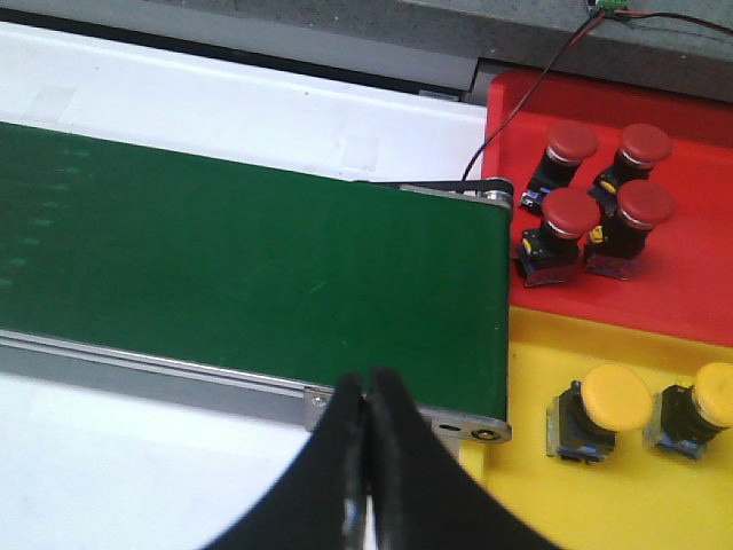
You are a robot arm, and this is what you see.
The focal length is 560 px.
From the camera's view, which side of the gripper, left or right, is opposite the side the red button located at column 570, row 212 is on?
Answer:
left
Would shoving the red button located at column 570, row 212 rightward bring it closer to the middle of the picture?
Answer:
no
